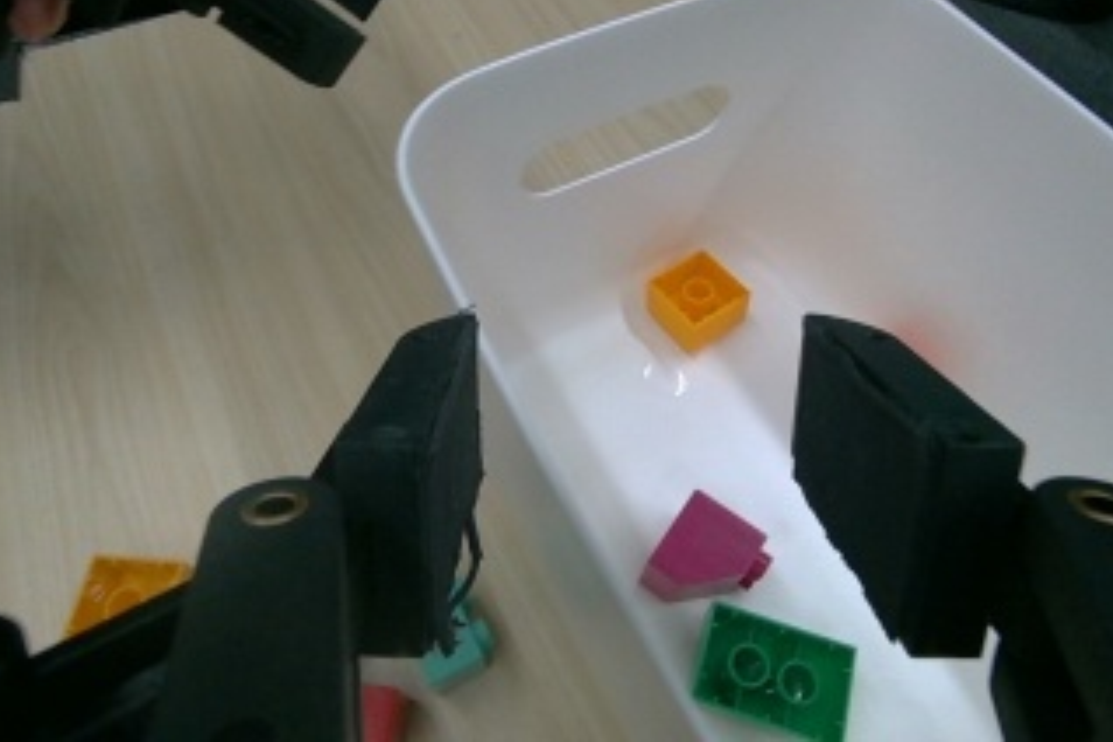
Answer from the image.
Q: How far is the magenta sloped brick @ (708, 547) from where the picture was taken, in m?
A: 0.253 m.
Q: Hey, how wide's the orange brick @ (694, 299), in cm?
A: 3.7 cm.
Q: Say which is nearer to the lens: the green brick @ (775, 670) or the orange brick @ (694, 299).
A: The green brick.
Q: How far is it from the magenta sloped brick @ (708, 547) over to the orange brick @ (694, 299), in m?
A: 0.114 m.
